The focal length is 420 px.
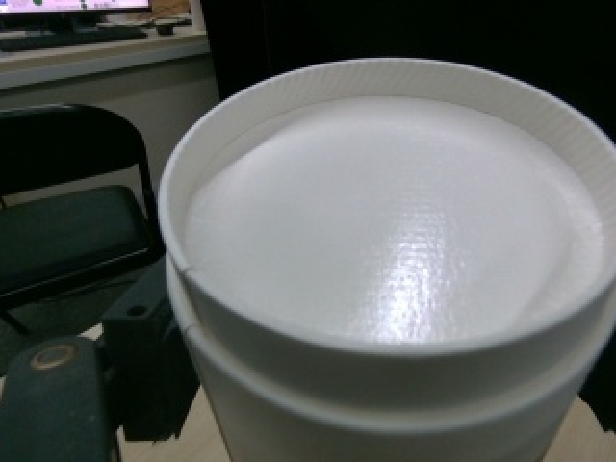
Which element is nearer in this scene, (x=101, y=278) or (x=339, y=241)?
(x=339, y=241)

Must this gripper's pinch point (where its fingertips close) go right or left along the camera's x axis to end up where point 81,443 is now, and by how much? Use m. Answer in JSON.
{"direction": "left", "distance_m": 0.044}

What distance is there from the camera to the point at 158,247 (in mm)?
1034

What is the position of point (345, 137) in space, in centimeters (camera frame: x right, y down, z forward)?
(1.0, -2.3, 10.4)

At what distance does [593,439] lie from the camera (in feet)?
1.057

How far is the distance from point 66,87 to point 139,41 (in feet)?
0.927

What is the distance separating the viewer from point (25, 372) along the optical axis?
63mm

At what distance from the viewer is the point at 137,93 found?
145.8 centimetres

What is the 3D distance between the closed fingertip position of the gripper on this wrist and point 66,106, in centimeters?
80.9

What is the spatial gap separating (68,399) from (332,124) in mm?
83

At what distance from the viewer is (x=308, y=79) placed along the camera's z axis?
0.112m

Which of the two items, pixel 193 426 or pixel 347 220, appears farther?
pixel 193 426

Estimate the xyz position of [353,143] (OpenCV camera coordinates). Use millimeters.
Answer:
(11, -22, 103)

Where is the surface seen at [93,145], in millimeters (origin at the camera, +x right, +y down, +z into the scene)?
(-410, -164, 826)

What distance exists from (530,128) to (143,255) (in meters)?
1.018

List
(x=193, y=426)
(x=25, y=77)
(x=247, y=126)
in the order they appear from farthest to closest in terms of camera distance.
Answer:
(x=25, y=77) → (x=193, y=426) → (x=247, y=126)

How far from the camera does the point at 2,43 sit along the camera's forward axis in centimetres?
132.7

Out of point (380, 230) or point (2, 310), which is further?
point (2, 310)

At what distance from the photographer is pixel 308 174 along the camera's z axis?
0.309 feet

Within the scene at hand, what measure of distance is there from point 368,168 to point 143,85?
5.116 feet

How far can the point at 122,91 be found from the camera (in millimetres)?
1417

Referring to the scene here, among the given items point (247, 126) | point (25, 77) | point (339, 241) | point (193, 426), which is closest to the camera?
point (339, 241)

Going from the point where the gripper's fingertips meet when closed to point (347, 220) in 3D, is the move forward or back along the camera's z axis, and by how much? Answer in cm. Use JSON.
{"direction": "back", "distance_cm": 2.7}

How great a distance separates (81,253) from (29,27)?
100.8 centimetres

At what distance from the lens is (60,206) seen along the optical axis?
1.135 meters

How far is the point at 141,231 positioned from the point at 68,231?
0.574ft

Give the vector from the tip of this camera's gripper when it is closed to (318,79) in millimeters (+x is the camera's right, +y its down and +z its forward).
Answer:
(-14, -49, 2)
